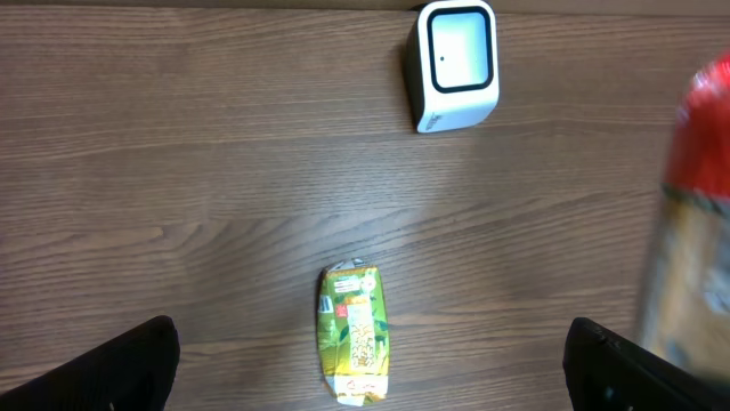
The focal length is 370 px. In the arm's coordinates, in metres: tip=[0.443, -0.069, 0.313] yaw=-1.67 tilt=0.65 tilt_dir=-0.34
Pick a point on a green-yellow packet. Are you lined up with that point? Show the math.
Green-yellow packet: pixel (354, 338)
Spot straight below the gripper: (311, 286)
Error right in the image ≈ 0.042 m
Error up in the image ≈ -0.049 m
Image right, in the arm's axes = (cos(yaw), sin(yaw)) = (cos(-1.67), sin(-1.67)) = (-0.099, -0.995)
Image up, in the arm's axes = (-sin(yaw), cos(yaw)) = (0.995, -0.099)
Move = error right · image right + error up · image up = 0.042 · (-0.099, -0.995) + (-0.049) · (0.995, -0.099) = (-0.053, -0.037) m
Target = tip + move = (0.443, -0.069) + (-0.053, -0.037) = (0.390, -0.106) m
Length of the move = √((-0.053)² + (-0.037)²) = 0.065 m
Lined up (within 0.02 m)? 0.065 ≥ 0.02, so no
